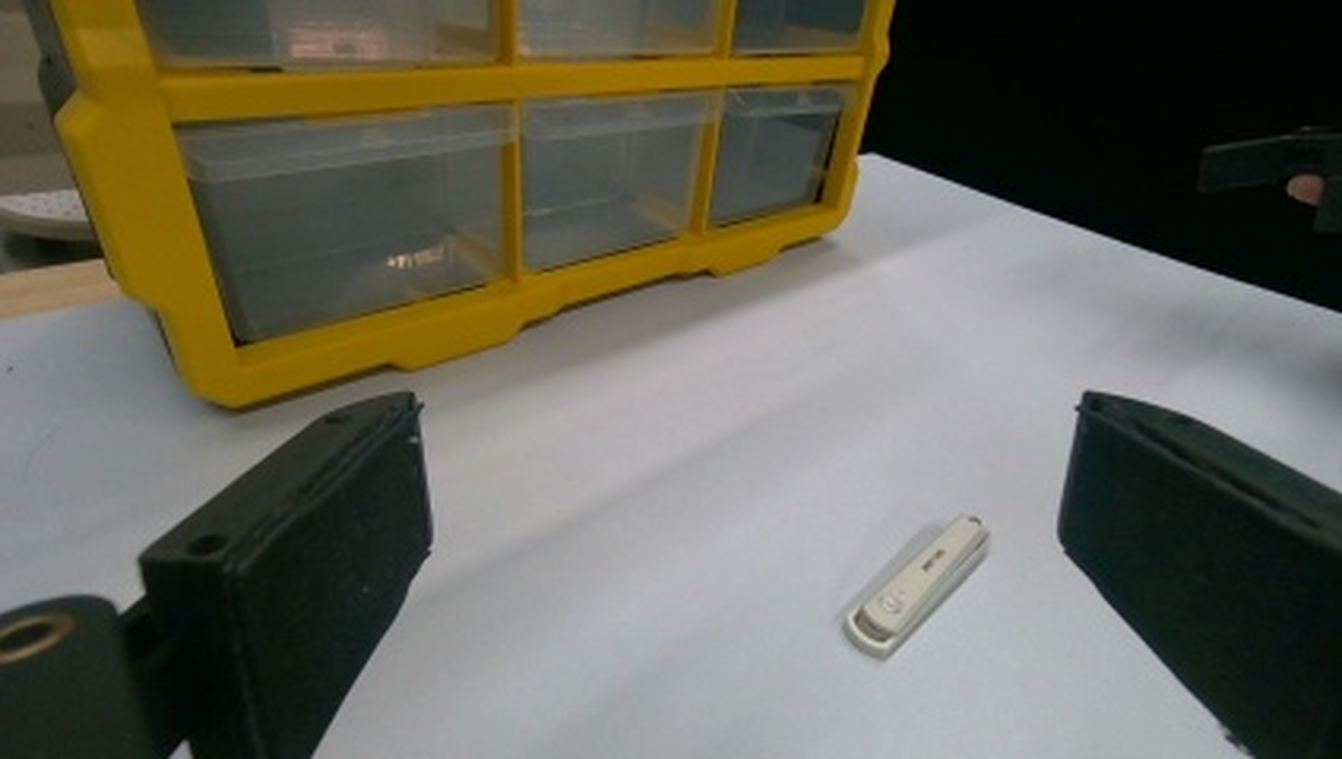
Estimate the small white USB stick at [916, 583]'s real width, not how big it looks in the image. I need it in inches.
0.7 in
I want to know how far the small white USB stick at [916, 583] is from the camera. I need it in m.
0.221 m
